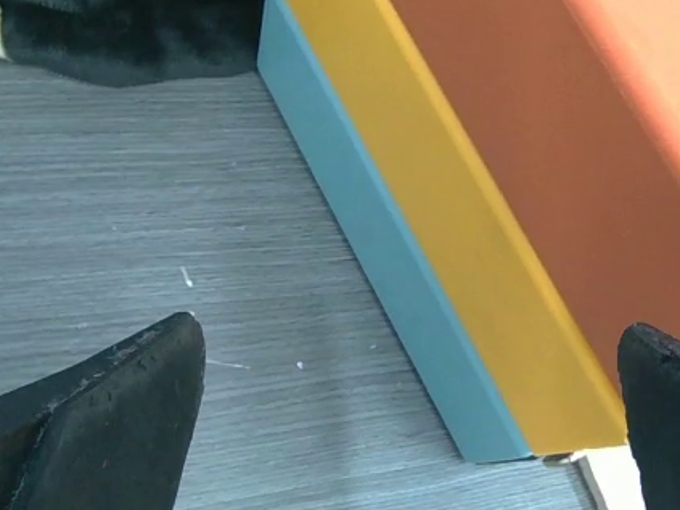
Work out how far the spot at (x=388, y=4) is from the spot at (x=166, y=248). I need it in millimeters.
Straight line: 168 millimeters.
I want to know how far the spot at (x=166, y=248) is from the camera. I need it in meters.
About 0.338 meters.
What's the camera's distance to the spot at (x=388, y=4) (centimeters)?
Looks like 22.7 centimeters.
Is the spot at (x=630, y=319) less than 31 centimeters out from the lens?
yes
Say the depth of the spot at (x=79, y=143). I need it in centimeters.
It's 34.7 centimeters away.
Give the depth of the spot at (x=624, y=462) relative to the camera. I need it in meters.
0.324 meters from the camera.
